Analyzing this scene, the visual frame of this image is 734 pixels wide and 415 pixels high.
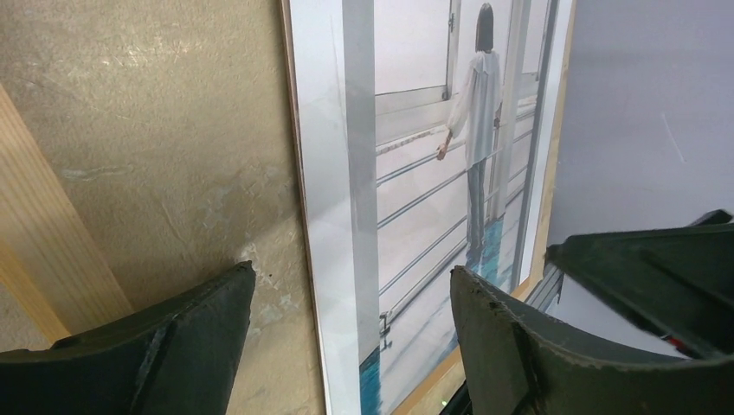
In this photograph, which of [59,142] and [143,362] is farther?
[59,142]

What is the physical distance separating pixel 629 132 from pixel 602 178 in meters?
0.07

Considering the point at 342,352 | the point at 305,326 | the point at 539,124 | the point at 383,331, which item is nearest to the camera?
the point at 305,326

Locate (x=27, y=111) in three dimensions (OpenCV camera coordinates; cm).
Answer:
(-8.8, -2.5, 9.4)

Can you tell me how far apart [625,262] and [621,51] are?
324mm

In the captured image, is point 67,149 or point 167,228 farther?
point 167,228

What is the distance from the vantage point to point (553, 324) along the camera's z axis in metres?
0.09

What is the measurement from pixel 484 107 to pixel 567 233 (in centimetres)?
34.8

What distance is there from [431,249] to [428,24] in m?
0.14

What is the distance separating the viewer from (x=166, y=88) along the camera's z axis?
0.378 ft

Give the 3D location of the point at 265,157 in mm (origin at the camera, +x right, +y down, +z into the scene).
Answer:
(-42, -21, 147)

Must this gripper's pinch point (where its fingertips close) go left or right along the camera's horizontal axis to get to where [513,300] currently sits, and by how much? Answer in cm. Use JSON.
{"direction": "right", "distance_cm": 4.8}

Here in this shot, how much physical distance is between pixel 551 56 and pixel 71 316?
368 mm

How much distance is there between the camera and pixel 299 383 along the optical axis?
19.5 cm

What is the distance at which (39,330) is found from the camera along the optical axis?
106 millimetres

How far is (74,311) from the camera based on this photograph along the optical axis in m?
0.10

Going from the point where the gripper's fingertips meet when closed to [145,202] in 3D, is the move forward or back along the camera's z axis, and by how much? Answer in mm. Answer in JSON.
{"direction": "back", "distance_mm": 29}

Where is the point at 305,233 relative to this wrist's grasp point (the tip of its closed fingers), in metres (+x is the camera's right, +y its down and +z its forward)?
(-0.023, -0.014, 0.023)

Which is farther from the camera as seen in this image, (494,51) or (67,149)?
(494,51)

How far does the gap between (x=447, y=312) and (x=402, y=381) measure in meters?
0.06

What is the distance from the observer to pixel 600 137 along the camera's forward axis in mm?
448

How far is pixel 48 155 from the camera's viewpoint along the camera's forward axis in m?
0.10

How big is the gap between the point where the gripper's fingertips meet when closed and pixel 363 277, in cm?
6.0

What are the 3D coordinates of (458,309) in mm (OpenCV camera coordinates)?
(31, 36, 134)

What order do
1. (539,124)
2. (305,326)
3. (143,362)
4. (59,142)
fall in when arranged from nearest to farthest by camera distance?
(143,362), (59,142), (305,326), (539,124)

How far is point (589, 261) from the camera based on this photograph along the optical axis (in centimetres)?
19.1

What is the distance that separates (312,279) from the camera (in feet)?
0.59
